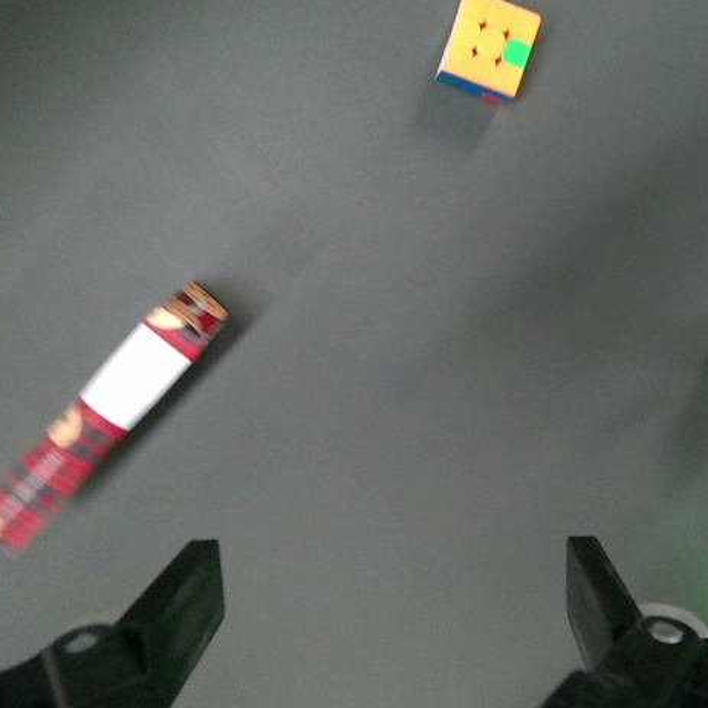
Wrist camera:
Q: Gripper needs to face the puzzle cube. What's the shift across and up/down?
A: Right 0.054 m, then up 0.226 m.
Q: If the gripper moves 0.48 m in the direction it points, is it still short of the box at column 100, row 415, or not? Reply YES or NO.
A: NO.
Q: Determine if the box is positioned left of the end effector. Reply YES or NO.
A: YES.
Q: How much further along its pointing direction must the tool tip go to reach the level of the puzzle cube?
A: 0.302 m.
